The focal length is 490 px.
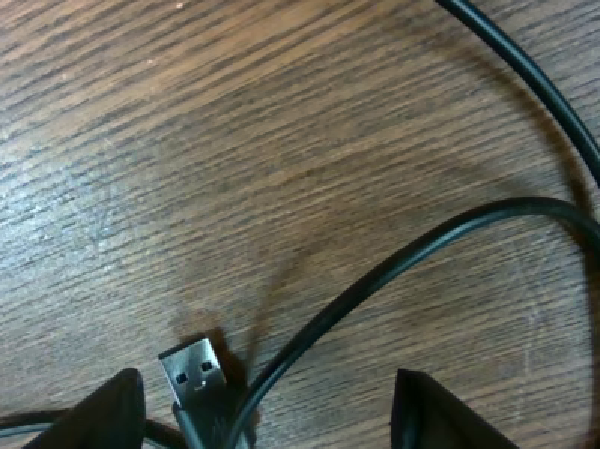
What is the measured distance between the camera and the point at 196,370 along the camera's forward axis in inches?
4.47

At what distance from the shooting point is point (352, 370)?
0.377 ft

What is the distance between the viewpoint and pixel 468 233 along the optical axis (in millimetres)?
107

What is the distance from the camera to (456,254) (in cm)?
10.8

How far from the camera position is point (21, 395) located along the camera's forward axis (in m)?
0.120

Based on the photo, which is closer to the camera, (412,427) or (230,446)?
(412,427)

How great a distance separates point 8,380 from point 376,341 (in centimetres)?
9.2

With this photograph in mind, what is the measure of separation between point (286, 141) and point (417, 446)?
6.4 centimetres

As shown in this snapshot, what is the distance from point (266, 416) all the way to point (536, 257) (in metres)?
0.072

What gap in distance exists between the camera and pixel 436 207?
0.106m

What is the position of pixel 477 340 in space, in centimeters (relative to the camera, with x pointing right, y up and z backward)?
(4.0, -2.6, -11.2)

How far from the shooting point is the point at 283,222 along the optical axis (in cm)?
10.8

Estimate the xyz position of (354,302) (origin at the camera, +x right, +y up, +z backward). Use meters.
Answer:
(0.012, -0.017, -0.109)

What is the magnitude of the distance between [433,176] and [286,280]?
3.9 centimetres

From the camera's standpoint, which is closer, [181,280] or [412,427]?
[412,427]

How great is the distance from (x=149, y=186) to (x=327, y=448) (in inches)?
2.98

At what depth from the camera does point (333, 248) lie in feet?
0.357

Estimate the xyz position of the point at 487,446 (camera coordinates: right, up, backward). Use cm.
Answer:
(2.5, -3.0, -6.6)

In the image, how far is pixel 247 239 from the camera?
0.109 metres
